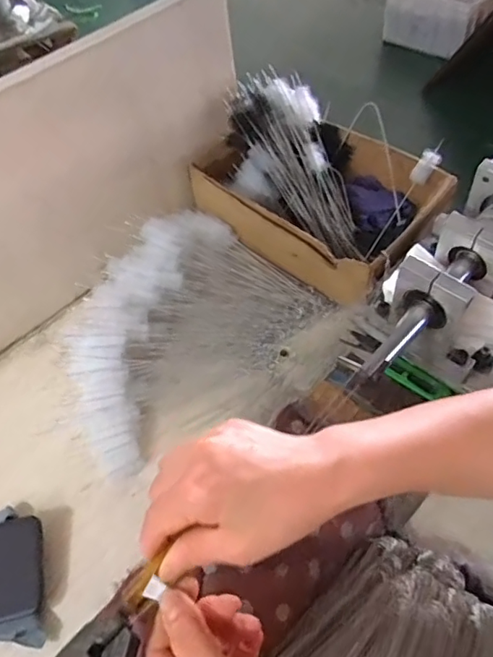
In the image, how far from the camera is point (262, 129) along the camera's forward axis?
0.660 meters

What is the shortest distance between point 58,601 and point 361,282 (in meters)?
0.408

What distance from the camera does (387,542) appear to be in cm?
46.1

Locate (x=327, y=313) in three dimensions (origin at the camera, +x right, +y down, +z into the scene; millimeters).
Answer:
(97, -20, 639)

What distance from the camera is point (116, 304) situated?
59.8 cm

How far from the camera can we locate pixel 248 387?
58.0 cm

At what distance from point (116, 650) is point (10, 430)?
1.029 ft

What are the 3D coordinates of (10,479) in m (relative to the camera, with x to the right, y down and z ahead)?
(-0.233, 0.147, 0.542)

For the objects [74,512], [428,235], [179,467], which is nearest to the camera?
[179,467]

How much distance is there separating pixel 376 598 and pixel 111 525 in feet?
0.798

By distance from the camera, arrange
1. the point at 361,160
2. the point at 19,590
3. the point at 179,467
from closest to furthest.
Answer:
1. the point at 179,467
2. the point at 19,590
3. the point at 361,160

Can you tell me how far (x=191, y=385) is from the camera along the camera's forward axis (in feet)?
1.922

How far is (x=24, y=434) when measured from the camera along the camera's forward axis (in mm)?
557

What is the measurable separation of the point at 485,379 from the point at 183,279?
336 millimetres

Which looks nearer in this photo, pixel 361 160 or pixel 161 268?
pixel 161 268

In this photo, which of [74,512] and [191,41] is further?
[191,41]

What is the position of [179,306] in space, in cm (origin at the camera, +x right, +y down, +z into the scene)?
(-7.7, -2.8, 61.2)

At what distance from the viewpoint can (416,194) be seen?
65.6 centimetres

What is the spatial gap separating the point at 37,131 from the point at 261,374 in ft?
1.138

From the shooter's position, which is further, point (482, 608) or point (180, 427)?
point (180, 427)

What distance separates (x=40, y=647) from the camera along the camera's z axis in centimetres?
45.4

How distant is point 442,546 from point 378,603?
0.322ft

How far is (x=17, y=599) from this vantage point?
47.1 cm
